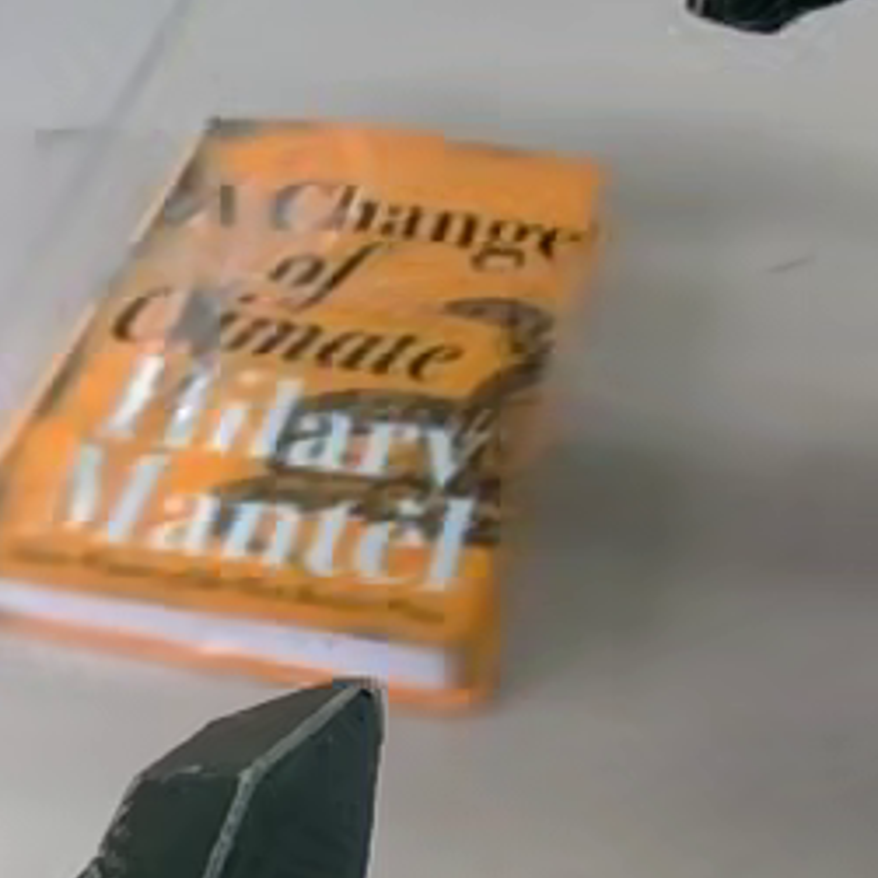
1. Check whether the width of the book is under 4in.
No.
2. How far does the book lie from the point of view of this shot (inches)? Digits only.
15.2
